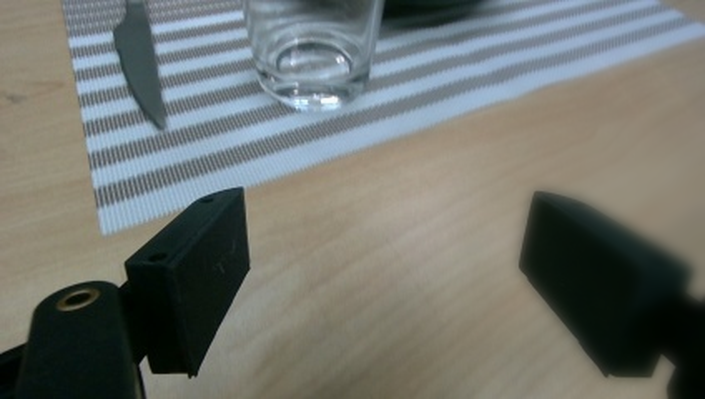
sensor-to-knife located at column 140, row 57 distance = 0.207 m
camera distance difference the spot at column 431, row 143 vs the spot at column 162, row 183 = 0.029 m
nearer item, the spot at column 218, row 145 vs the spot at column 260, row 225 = the spot at column 260, row 225
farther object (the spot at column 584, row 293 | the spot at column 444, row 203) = the spot at column 444, row 203
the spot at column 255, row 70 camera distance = 0.212 m
